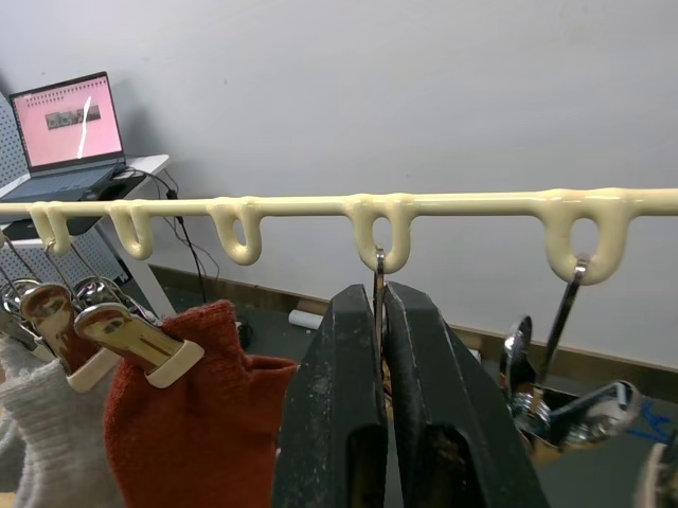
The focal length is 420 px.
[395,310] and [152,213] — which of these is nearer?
[395,310]

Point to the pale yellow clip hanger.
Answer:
[476,201]

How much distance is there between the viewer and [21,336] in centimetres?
15.1

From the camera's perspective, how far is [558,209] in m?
0.092

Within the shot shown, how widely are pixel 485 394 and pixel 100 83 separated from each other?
49.01 inches

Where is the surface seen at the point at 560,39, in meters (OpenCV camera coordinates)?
(0.344, -0.328, 0.634)

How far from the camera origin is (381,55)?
0.762 m

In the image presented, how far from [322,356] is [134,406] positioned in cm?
9.4

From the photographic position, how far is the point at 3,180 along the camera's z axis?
1269 millimetres

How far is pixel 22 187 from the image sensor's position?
1062mm

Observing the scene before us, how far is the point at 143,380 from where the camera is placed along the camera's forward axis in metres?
0.133

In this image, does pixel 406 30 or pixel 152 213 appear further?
pixel 406 30

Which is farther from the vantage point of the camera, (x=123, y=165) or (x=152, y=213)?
(x=123, y=165)

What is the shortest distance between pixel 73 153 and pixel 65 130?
2.54 inches

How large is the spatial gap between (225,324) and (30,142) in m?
1.278

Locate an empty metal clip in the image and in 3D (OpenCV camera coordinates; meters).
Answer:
[379,269], at (0.011, 0.005, 0.109)

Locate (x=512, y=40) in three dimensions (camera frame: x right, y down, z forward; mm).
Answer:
(280, -341, 663)

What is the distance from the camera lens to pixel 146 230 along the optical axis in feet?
0.443

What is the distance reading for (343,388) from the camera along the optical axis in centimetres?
6.3
